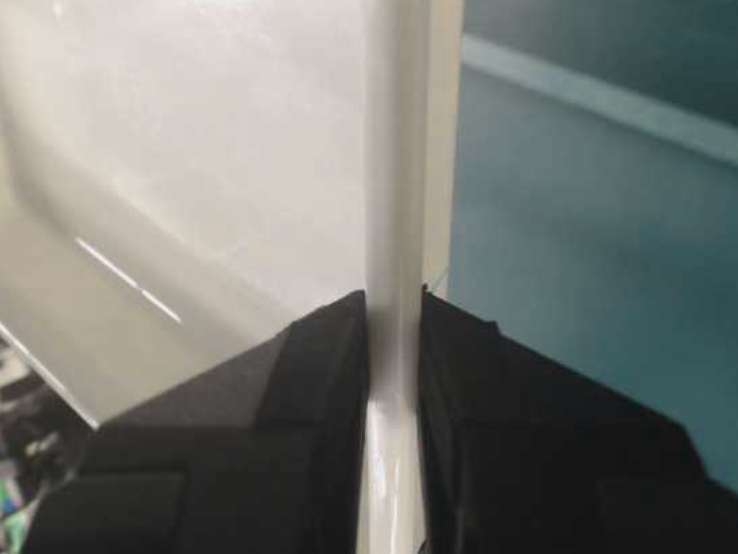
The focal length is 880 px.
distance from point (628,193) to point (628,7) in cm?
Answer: Looks like 6.9 centimeters.
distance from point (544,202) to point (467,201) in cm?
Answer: Looks like 4.5 centimeters.
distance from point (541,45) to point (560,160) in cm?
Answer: Looks like 4.6 centimeters.
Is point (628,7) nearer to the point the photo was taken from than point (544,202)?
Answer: Yep
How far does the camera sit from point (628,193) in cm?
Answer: Close to 34.0 centimeters.
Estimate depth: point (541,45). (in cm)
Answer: I'd say 34.7 centimeters.
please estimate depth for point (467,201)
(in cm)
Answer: It's 40.7 centimeters away.
